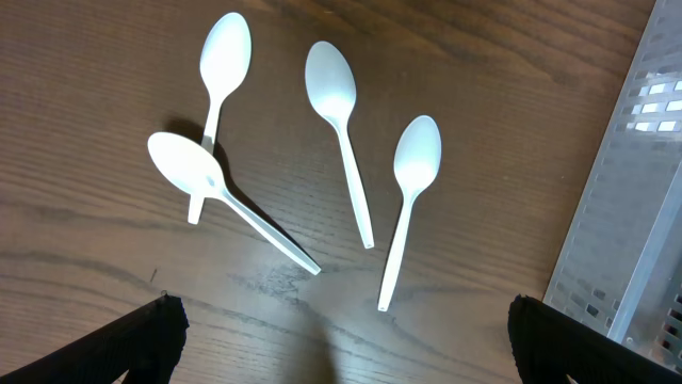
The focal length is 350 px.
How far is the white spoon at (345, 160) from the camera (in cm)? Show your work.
Physical size ~ 15.2 cm
Edges: (321, 42), (359, 230)
Size in pixels = sqrt((359 - 321)**2 + (230 - 42)**2) = 192 px
Depth = focal length * physical size / size in pixels = 350 * 15.2 / 192 = 27.7 cm
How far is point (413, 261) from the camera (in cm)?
29.7
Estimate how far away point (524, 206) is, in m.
0.290
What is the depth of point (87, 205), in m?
0.284
